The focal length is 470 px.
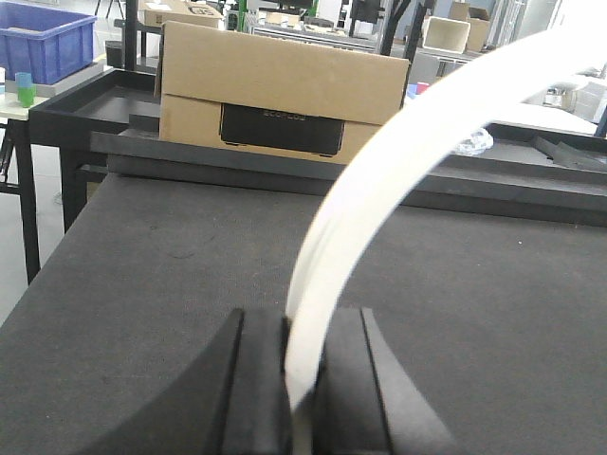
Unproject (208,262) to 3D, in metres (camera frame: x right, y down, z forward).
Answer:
(-0.125, 0.083, 0.692)

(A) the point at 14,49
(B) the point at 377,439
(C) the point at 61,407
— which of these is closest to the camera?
(B) the point at 377,439

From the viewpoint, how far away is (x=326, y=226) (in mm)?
95

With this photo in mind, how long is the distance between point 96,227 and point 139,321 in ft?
0.762

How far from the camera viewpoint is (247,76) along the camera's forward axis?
33.83 inches

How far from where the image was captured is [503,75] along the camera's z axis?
0.271 ft

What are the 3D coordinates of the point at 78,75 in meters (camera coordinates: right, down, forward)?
(-0.679, -0.416, 1.494)

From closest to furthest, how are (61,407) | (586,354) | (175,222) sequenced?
(61,407)
(586,354)
(175,222)

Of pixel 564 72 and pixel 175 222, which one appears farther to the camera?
pixel 175 222

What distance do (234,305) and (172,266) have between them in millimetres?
119

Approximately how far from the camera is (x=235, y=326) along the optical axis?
0.321 feet

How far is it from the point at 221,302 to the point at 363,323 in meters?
0.538

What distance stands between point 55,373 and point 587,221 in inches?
41.66

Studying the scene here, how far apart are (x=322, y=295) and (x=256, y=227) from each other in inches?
28.45

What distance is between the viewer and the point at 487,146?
5.187 ft

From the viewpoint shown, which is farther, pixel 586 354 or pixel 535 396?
pixel 586 354

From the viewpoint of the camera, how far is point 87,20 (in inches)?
59.73

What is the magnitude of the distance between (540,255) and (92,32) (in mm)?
1499

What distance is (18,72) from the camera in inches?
51.51

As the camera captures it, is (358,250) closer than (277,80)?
Yes

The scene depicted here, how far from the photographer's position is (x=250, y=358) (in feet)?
0.290

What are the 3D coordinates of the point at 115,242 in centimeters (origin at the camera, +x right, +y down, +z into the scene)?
(-26.5, 5.4, 70.3)

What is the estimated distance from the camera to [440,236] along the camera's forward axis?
2.896 ft
